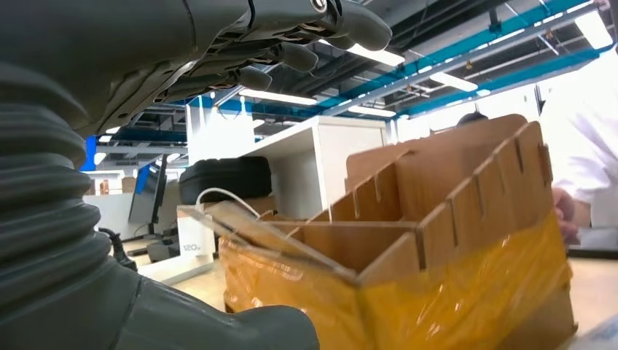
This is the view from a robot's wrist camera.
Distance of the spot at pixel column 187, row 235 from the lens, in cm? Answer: About 47.9 cm
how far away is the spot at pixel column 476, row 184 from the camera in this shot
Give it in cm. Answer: About 14.9 cm
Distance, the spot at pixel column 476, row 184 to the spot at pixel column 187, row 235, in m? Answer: About 0.433 m
